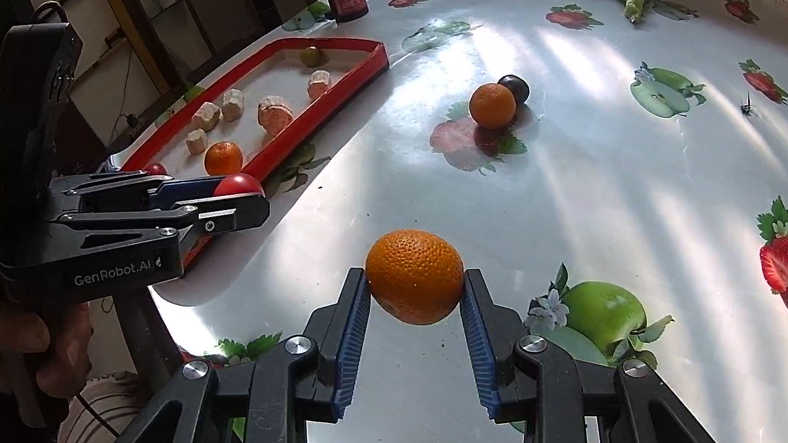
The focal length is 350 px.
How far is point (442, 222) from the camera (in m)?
0.219
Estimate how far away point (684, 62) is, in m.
0.279
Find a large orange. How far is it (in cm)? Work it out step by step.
Location: (414, 273)
Endpoints: (365, 271), (462, 281)
Size in the image = √((462 - 365)² + (281 - 271)²) = 98 px
Physical size ≈ 3.0 cm
Distance from the camera = focal length × physical size / size in the image = 350 × 3.0 / 98 = 10.7 cm
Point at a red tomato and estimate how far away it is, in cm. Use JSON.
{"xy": [239, 183], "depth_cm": 17.7}
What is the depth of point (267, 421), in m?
0.049
